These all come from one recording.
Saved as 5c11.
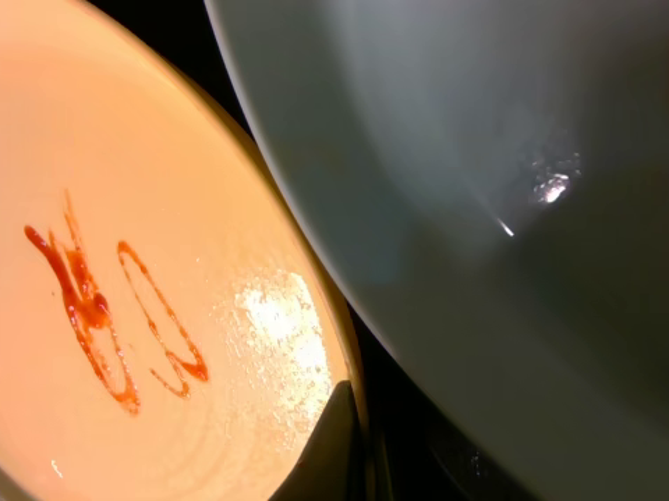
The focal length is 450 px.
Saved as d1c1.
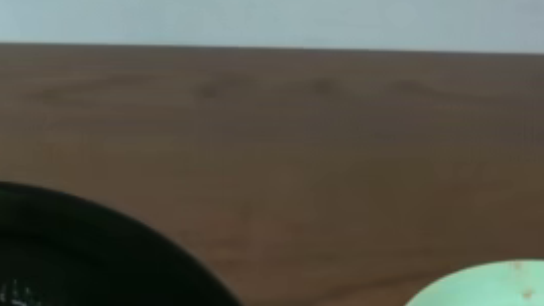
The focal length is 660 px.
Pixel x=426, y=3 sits 0.627m from the camera.
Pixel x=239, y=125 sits 0.502m from the camera.
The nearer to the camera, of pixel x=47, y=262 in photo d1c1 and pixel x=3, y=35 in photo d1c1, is pixel x=47, y=262 in photo d1c1.
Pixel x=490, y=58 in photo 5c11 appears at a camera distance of 0.066m.
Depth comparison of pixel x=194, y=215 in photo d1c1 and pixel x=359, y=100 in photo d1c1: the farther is pixel x=359, y=100 in photo d1c1.
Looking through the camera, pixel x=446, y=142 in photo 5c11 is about 0.073m away.
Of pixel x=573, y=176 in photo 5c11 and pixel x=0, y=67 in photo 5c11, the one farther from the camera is pixel x=0, y=67 in photo 5c11.
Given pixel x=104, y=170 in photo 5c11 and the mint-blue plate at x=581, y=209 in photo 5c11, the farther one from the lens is pixel x=104, y=170 in photo 5c11.
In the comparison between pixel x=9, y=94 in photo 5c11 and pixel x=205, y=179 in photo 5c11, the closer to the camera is pixel x=205, y=179 in photo 5c11.
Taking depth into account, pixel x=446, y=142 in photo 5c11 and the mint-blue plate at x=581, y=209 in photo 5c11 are 0.023m apart.
